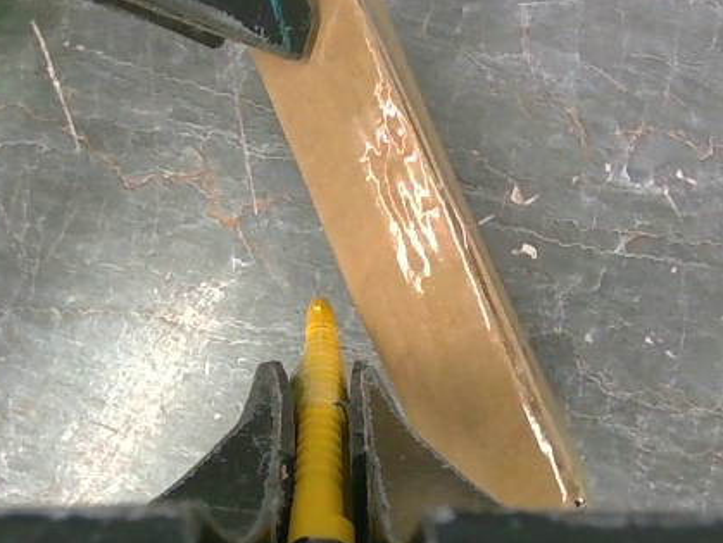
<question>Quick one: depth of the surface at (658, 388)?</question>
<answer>The depth is 0.293 m.</answer>
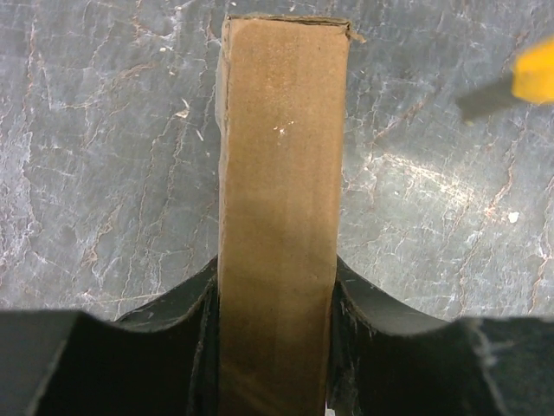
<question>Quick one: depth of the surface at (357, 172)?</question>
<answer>The depth is 0.220 m.</answer>
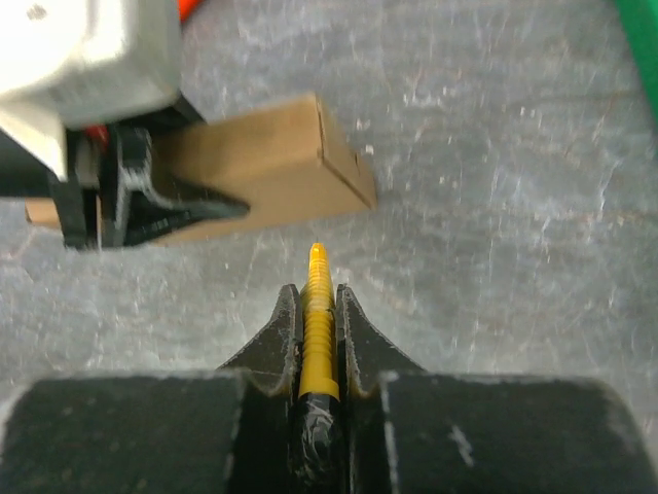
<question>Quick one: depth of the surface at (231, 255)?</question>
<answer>The depth is 0.349 m.</answer>
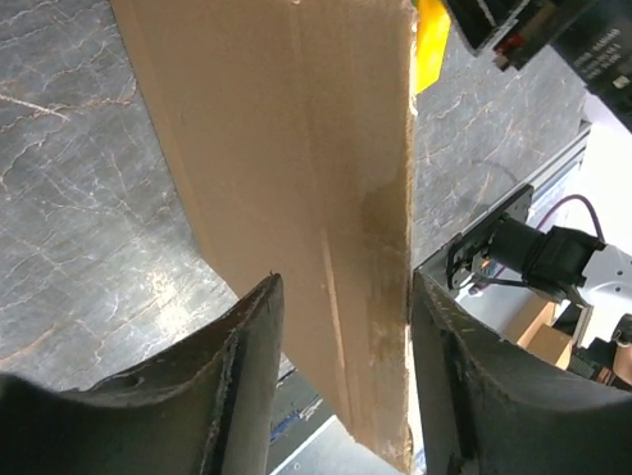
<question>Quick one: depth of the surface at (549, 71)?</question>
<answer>The depth is 0.593 m.</answer>
